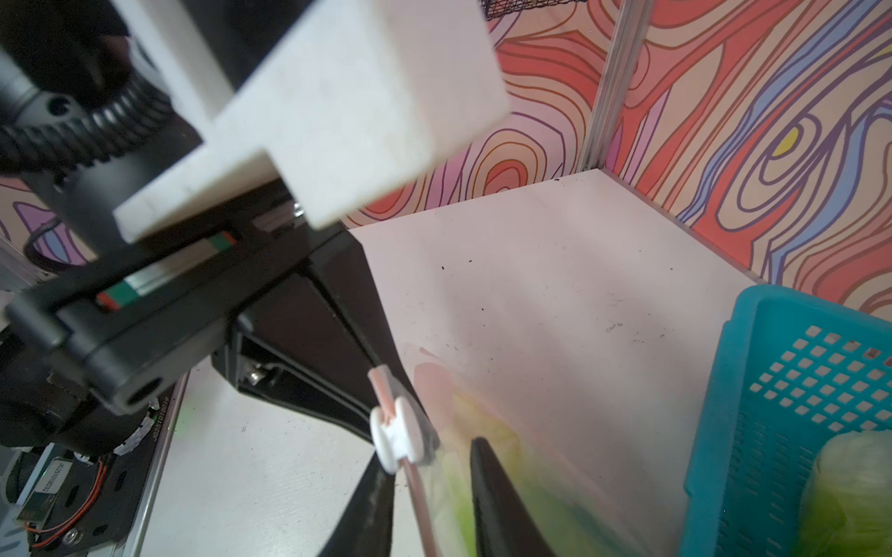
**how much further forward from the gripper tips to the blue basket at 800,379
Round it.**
Looking down the gripper's axis, the fingertips are behind the blue basket at 800,379 by 15 cm.

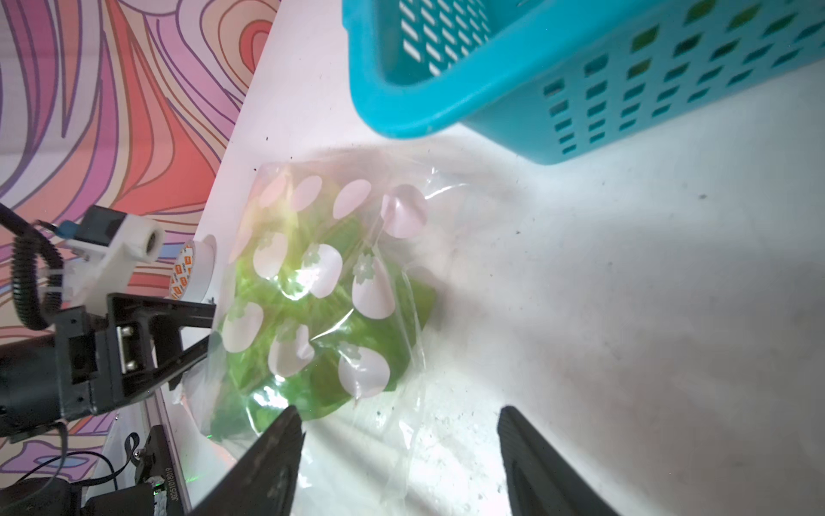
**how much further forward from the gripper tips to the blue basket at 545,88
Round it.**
Looking down the gripper's axis, the fingertips are behind the blue basket at 545,88 by 4 cm.

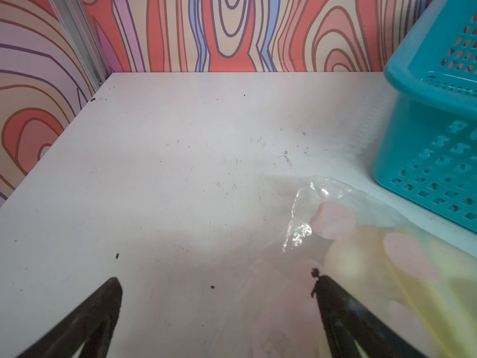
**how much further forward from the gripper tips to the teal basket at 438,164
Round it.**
Looking down the gripper's axis, the fingertips are behind the teal basket at 438,164 by 8 cm.

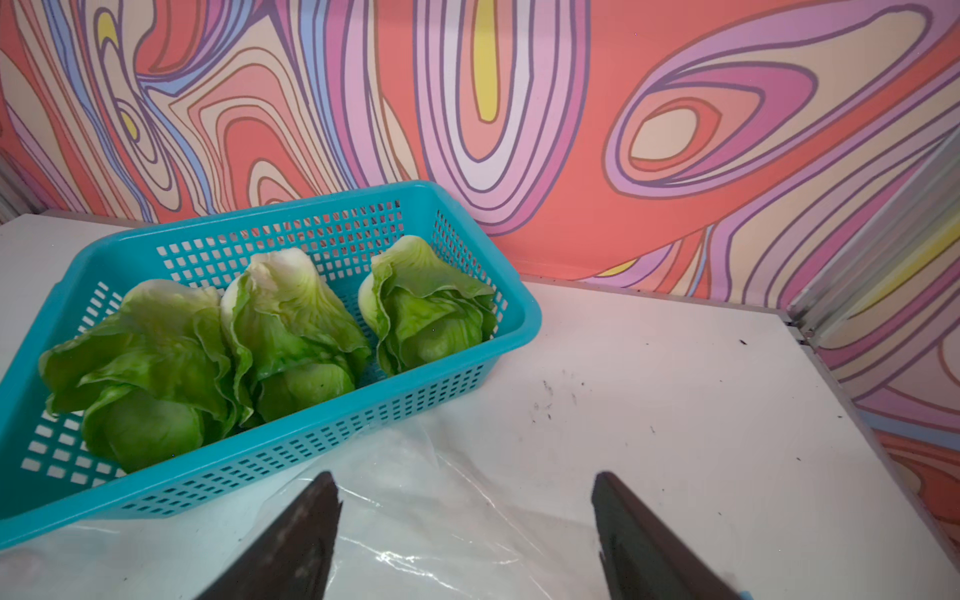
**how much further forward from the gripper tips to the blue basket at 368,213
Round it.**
Looking down the gripper's axis, the fingertips are behind the blue basket at 368,213 by 35 cm.

